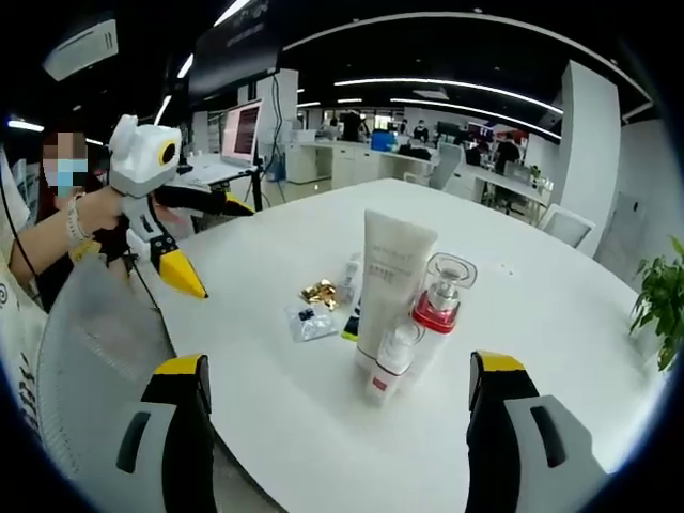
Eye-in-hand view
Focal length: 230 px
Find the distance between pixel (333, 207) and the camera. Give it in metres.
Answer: 0.731
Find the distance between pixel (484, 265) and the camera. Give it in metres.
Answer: 0.461
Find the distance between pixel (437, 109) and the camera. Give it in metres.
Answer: 4.483
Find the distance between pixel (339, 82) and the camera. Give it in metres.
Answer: 4.168
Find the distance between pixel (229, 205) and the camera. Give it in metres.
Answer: 0.269
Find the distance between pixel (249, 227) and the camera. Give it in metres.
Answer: 0.590
